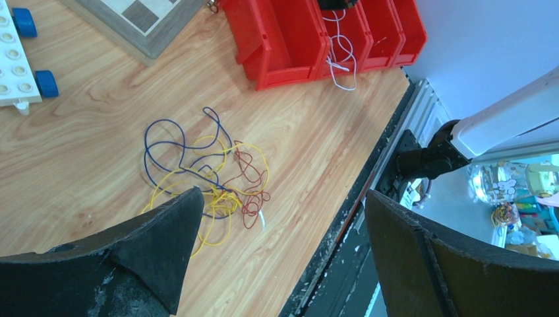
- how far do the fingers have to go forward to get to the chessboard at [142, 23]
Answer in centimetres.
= 26.1
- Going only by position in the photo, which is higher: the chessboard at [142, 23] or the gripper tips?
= the chessboard at [142, 23]
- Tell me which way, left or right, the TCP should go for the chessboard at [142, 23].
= left
